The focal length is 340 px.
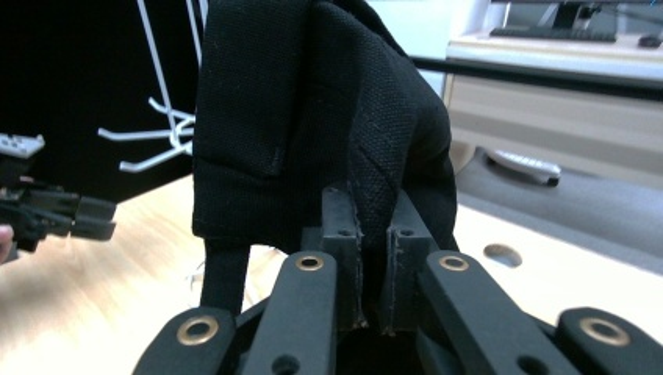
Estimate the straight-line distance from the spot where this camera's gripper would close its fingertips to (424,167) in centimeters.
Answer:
5.5

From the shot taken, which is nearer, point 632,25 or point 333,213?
point 333,213

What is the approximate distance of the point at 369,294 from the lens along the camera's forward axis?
0.302ft

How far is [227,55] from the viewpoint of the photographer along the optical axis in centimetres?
10.9

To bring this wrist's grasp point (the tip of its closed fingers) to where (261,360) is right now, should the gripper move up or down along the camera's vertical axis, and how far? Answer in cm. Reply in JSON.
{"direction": "down", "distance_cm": 1.8}

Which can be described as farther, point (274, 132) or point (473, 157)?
point (473, 157)

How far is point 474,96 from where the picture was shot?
1418 millimetres

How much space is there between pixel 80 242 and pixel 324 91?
1.746 feet

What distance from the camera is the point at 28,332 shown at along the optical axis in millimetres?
366

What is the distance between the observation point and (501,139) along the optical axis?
1.42 meters

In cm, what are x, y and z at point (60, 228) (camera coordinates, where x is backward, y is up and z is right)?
(-35.8, -4.4, -28.7)

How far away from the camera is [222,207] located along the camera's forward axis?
13.5 cm

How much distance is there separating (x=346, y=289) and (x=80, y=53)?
1.30 m

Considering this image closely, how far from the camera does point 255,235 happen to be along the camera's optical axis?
0.476 feet

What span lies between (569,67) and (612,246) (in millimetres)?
797

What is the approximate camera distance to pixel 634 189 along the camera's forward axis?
5.842ft

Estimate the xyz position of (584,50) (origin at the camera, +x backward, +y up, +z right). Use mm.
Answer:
(-1122, 454, 842)

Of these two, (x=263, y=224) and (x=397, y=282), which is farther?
(x=263, y=224)

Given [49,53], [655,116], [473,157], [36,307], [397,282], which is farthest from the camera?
[473,157]

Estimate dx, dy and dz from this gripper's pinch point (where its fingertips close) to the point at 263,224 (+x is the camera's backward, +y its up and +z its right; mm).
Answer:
(-31, -9, -37)

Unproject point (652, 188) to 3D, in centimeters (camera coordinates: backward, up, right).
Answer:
(-116.2, -0.4, 110.7)

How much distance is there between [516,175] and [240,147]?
2102 millimetres

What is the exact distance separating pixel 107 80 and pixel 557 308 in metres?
1.33

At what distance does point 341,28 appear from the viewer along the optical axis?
10.3 centimetres

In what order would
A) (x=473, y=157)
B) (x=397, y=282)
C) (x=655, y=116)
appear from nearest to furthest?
(x=397, y=282) < (x=655, y=116) < (x=473, y=157)

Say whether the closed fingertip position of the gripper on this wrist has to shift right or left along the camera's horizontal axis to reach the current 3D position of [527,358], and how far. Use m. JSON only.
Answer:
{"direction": "right", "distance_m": 0.019}

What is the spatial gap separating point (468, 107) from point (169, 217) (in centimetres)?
130.2
